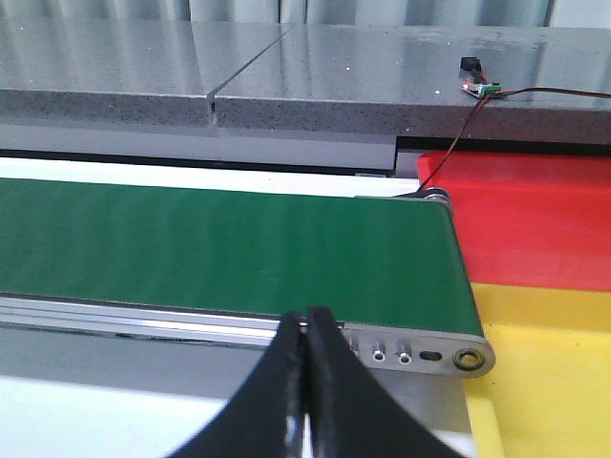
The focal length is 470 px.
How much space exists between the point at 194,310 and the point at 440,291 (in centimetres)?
14.5

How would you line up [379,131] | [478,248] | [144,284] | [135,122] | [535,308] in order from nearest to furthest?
[144,284] → [535,308] → [478,248] → [379,131] → [135,122]

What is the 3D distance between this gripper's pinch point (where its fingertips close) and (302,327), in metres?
0.016

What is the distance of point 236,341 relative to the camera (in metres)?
0.271

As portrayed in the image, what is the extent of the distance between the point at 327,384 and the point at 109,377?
283mm

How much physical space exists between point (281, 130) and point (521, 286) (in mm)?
325

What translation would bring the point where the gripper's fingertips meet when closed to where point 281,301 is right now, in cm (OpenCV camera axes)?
(-1.5, 1.7, 15.9)

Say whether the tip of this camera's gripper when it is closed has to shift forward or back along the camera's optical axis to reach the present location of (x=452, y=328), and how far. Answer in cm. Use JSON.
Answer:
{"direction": "forward", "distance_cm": 13.7}

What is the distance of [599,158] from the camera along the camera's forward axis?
0.545 meters

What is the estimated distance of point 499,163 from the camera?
55.5cm

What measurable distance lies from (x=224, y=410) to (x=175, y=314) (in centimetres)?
20.8

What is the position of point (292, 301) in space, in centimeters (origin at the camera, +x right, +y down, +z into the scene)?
(-0.6, 4.9, 27.5)

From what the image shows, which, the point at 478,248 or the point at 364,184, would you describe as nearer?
the point at 478,248

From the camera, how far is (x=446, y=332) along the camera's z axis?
25.2 cm

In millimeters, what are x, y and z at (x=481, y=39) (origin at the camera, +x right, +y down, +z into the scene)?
(334, -332, 882)

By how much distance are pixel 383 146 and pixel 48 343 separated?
0.401 metres

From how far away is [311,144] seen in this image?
579mm

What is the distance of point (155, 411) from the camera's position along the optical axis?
293mm

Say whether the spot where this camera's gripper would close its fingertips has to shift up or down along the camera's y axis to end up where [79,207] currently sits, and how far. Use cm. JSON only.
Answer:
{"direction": "up", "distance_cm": 4.0}

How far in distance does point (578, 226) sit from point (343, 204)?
10.21 inches

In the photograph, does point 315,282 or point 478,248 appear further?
point 478,248

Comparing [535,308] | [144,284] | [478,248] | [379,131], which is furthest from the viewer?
[379,131]

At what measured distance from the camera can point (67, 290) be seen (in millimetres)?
285

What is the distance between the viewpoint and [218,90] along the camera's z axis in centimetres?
57.8

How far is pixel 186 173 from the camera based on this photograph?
0.600 meters

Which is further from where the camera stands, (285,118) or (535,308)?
(285,118)

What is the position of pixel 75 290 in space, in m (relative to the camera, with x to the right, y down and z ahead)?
(-0.136, 0.044, 0.284)
